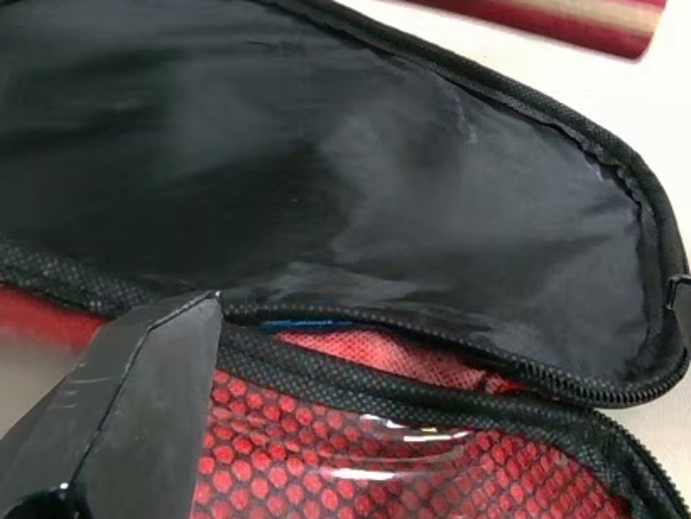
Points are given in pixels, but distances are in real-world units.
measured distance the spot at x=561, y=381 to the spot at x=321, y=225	0.072 m.
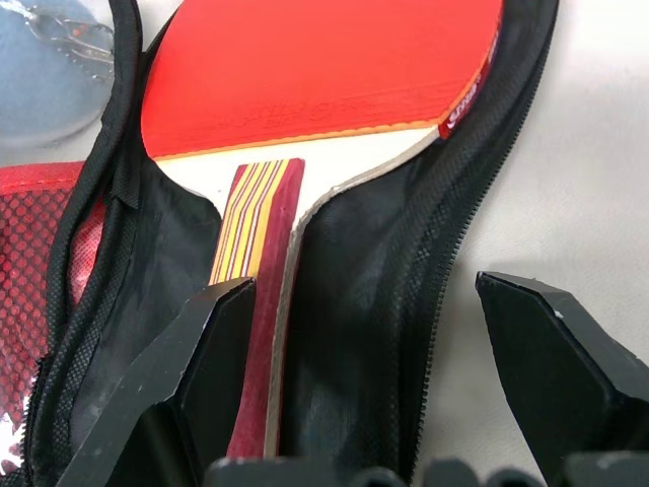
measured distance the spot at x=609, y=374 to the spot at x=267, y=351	0.073 m.
